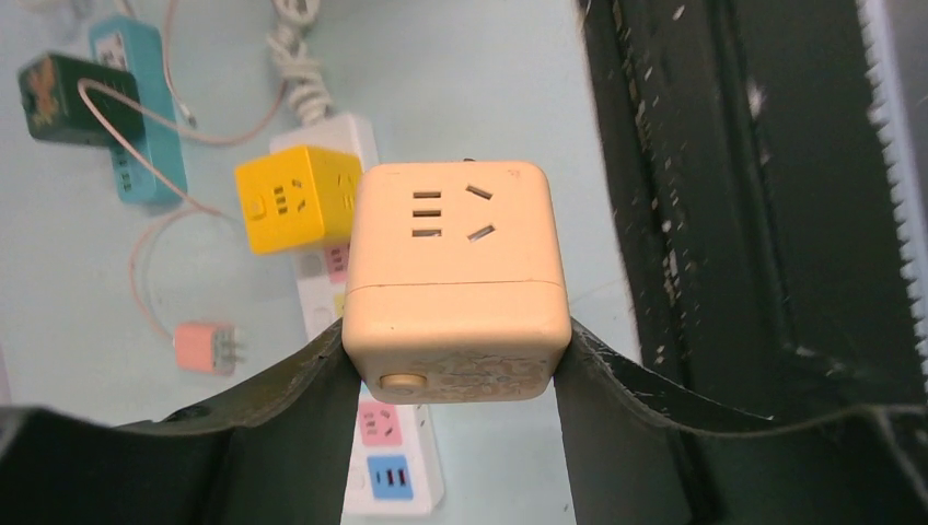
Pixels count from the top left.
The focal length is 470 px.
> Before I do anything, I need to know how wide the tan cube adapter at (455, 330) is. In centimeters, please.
5.4 cm
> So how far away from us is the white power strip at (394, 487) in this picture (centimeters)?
35.0 cm
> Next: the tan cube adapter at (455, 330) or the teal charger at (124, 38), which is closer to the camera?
the tan cube adapter
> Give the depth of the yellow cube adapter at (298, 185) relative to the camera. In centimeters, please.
28.5 cm
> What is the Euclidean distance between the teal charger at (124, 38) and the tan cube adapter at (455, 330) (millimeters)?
463 mm
